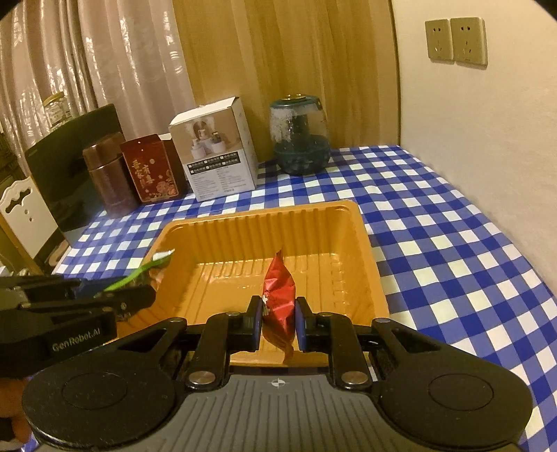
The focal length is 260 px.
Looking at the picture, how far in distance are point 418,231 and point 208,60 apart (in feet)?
1.815

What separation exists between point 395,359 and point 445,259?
1.000 ft

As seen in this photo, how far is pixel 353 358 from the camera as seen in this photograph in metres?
0.065

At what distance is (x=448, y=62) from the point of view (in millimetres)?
317

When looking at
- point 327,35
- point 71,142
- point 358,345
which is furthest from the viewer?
point 71,142

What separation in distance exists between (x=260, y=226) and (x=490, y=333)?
31.6 cm

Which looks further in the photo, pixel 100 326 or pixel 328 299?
pixel 328 299

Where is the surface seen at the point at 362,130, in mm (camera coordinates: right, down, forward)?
(216, -285, 606)

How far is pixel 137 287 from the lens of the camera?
0.177m

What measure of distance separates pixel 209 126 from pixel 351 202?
0.994 feet

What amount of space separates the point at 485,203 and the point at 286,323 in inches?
16.71

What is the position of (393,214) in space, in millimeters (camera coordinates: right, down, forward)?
(186, -43, 394)

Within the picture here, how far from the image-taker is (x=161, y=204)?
0.568 meters

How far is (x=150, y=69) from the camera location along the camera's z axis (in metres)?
1.095

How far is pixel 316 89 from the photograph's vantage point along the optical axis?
1.757 feet

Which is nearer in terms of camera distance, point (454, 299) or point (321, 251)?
point (454, 299)

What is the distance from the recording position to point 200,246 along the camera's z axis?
36.8cm

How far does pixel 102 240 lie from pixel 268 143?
0.457 meters

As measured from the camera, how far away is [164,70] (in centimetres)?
113.0

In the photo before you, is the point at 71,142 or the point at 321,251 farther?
the point at 71,142

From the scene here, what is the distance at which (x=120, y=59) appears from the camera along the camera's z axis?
1.003 meters

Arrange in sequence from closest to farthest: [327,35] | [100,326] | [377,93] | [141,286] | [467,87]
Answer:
[100,326] < [141,286] < [467,87] < [327,35] < [377,93]

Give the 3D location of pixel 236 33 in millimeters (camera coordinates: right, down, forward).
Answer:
(-94, -461, 436)
